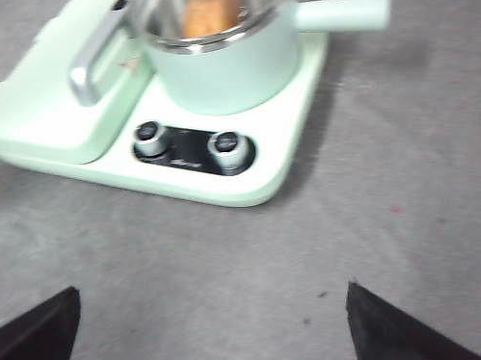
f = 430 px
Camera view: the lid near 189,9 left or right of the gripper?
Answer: Left, no doubt.
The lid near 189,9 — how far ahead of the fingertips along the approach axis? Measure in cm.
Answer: I'd say 35.2 centimeters.
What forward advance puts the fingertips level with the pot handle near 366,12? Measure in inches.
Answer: Approx. 12.1 inches.
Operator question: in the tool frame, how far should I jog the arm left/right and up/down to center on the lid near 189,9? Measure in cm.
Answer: Move 2.3 centimeters left and 8.8 centimeters up.
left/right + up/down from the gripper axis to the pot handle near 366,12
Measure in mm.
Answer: It's 133 millimeters right and 84 millimeters up.
